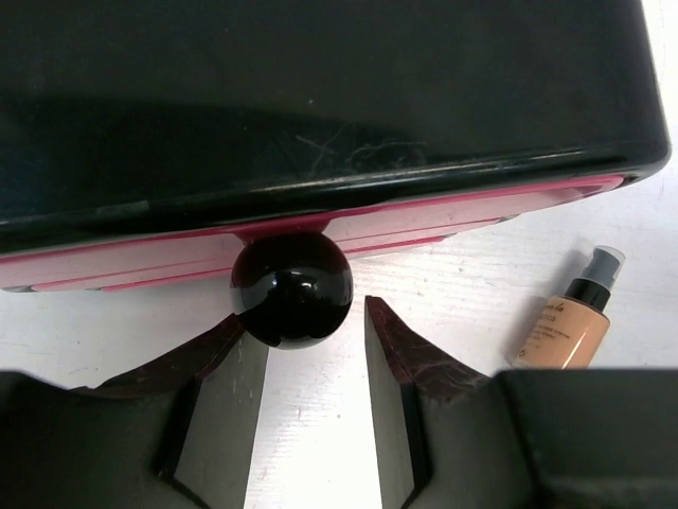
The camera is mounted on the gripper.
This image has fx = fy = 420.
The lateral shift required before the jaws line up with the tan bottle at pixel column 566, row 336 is 14 centimetres right.
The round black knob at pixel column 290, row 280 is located 5 centimetres from the end effector's fingertips.
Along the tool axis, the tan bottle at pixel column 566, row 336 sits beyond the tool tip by 4 centimetres.
